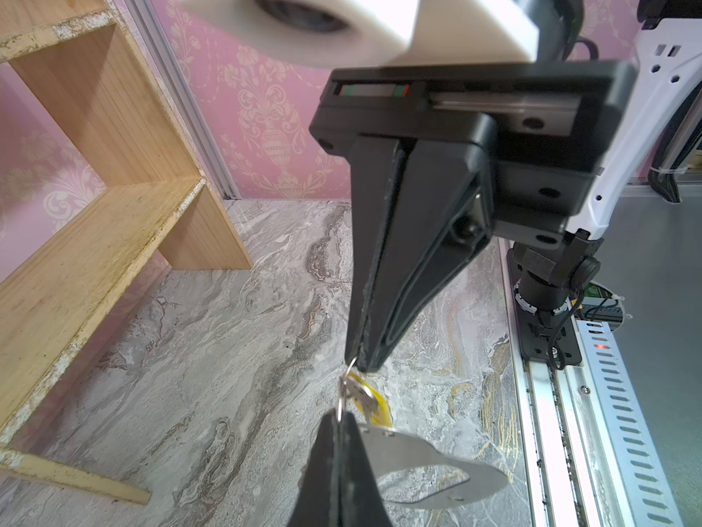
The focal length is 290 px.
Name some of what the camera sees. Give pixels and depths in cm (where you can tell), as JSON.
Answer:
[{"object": "keyring", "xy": [423, 460]}, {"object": "yellow tag", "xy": [377, 407], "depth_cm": 11.3}]

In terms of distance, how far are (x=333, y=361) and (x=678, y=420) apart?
418mm

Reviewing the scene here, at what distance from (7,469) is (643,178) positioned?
38.89 inches

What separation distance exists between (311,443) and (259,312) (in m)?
0.241

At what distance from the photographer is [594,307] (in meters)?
0.453

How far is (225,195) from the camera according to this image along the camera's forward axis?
87.9 centimetres

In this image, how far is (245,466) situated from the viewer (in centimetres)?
39.0

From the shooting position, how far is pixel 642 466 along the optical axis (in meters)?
0.335

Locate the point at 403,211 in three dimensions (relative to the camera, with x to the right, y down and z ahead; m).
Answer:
(0.017, -0.016, 0.099)

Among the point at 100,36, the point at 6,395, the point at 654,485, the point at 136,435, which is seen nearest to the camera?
the point at 6,395

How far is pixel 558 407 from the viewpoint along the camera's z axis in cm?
38.5

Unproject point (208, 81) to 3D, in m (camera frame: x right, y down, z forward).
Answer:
(-0.339, -0.401, 0.678)

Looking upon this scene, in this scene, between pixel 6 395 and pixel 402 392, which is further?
pixel 402 392

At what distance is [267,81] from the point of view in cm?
65.1

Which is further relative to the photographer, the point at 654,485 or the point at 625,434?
the point at 625,434

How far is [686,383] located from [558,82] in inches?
19.45

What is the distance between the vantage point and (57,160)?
0.485 metres

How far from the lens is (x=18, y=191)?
0.442m
